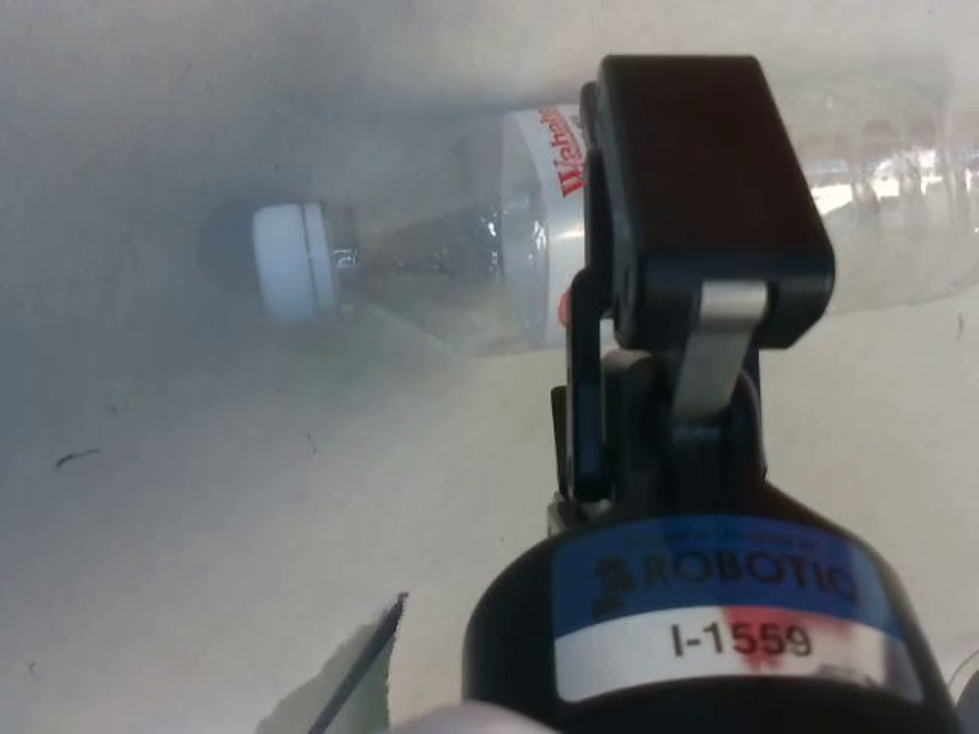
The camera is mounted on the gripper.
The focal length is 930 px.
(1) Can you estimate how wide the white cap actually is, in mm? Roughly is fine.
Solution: 19mm
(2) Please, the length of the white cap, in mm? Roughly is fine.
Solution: 31mm
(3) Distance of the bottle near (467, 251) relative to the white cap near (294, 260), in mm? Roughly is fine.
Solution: 45mm
